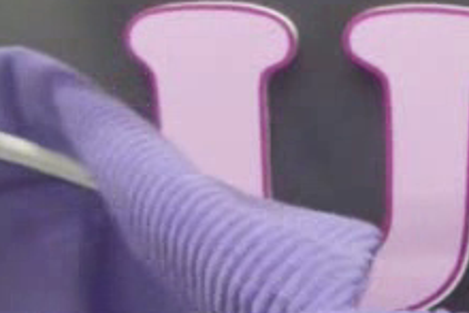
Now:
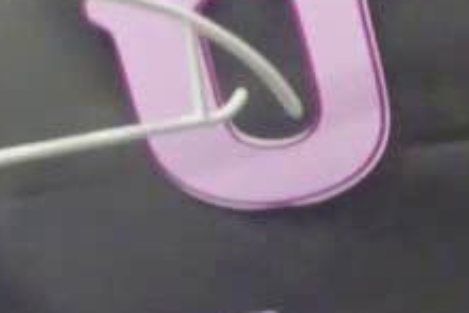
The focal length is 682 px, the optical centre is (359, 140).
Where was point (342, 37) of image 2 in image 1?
[438, 156]
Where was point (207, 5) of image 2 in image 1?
[279, 74]
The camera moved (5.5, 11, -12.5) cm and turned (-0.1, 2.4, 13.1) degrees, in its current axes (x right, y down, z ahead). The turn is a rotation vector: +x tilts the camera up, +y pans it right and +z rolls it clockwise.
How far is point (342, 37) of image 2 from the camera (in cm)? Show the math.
In image 1: (438, 156)
Lens distortion: too large to triangulate
Depth by eye: about 62.6 cm
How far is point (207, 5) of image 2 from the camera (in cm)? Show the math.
In image 1: (279, 74)
Lens distortion: too large to triangulate
Depth by eye: about 64.2 cm
